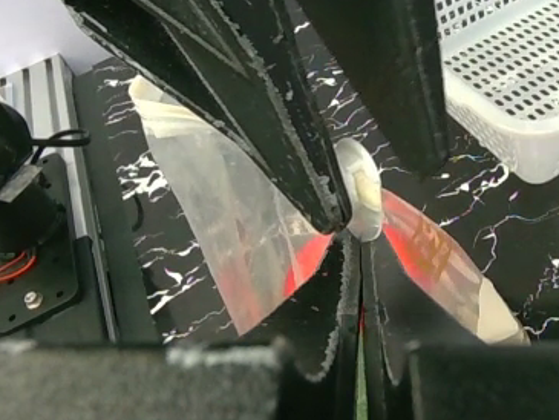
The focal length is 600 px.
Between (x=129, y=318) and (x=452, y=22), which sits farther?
(x=452, y=22)

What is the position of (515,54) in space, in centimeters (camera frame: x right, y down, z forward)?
(22.3, -14.7, 53.6)

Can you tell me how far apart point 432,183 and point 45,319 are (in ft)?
1.08

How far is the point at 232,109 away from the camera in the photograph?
0.13 metres

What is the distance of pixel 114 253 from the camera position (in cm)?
54.5

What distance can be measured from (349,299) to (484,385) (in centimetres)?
6.4

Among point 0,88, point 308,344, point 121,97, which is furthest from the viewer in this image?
point 0,88

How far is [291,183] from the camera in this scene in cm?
12.4

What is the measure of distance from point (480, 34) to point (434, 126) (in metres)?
0.50

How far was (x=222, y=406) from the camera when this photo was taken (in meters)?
0.04

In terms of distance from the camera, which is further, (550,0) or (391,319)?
(550,0)

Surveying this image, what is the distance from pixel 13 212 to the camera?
0.52m

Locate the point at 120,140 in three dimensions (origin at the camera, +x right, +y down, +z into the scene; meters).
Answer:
(-0.162, -0.073, 0.644)

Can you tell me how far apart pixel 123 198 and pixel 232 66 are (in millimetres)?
492

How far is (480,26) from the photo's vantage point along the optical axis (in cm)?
56.7

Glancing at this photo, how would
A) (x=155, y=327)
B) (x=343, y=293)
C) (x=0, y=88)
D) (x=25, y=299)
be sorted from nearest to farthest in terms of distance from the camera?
(x=343, y=293) → (x=155, y=327) → (x=25, y=299) → (x=0, y=88)

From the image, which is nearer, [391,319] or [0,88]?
[391,319]

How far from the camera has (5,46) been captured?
77.8 cm

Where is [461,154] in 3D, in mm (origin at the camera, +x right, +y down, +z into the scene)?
(154, -47, 491)

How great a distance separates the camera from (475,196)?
0.46 m

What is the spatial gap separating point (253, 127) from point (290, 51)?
0.02m

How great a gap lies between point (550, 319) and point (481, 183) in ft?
0.42

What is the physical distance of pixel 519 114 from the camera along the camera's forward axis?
0.49 m
